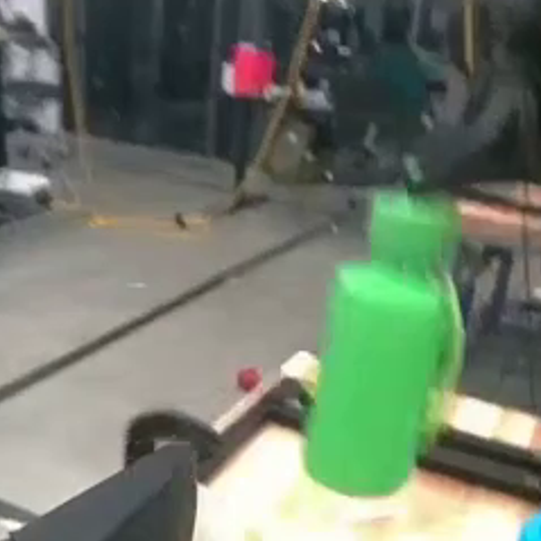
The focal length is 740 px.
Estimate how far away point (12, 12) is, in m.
3.984
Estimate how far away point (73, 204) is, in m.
4.629
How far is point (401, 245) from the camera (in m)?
0.418
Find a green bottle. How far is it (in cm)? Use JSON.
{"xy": [374, 365], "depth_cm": 42.3}
